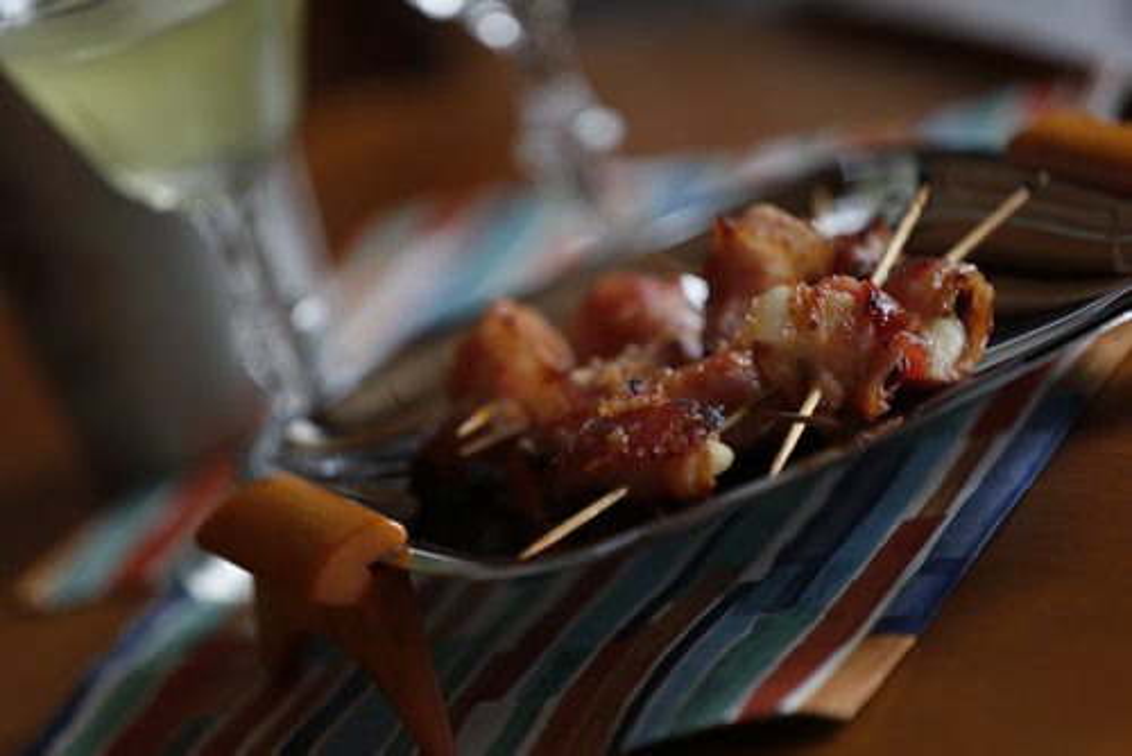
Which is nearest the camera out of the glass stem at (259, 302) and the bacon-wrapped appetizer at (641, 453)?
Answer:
Checking the glass stem at (259, 302) against the bacon-wrapped appetizer at (641, 453), the one with less depth is the bacon-wrapped appetizer.
